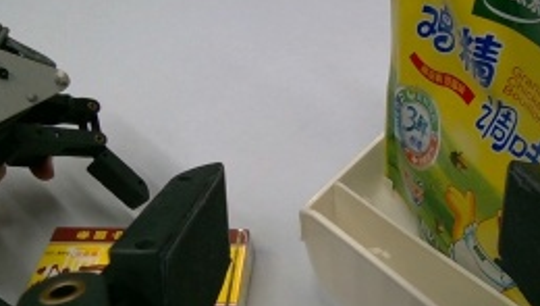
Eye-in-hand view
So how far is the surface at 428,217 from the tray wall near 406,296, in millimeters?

That's roughly 69 mm.

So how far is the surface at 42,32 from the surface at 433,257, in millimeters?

That's roughly 448 mm.

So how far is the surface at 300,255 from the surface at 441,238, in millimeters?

That's roughly 93 mm.

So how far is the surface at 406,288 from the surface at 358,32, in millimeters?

That's roughly 316 mm.

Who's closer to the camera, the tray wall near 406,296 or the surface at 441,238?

Should be the tray wall near 406,296.

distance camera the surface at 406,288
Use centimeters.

I'd estimate 16.6 cm.

